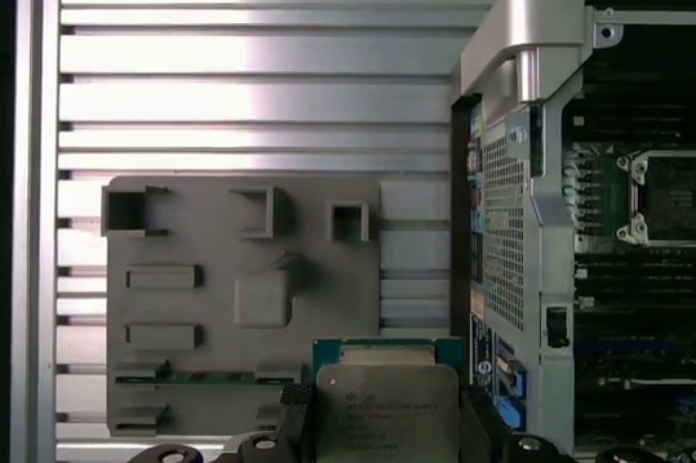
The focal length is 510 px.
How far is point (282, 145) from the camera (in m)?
0.42
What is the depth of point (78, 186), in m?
0.42
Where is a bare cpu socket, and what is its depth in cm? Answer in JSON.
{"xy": [675, 196], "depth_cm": 39.6}
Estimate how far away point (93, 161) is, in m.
0.42
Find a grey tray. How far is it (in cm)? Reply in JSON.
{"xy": [255, 302], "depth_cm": 27.1}
